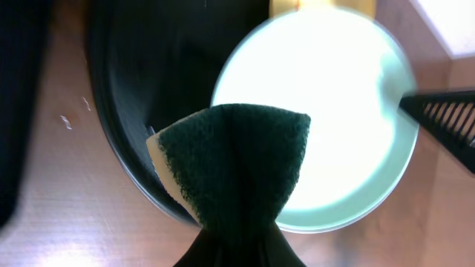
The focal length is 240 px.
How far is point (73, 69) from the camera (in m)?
0.181
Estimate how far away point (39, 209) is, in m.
0.179
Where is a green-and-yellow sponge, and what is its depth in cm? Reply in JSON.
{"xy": [237, 160], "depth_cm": 7.5}
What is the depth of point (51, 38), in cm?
17.1
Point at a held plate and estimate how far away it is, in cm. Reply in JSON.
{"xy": [335, 111], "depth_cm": 21.9}
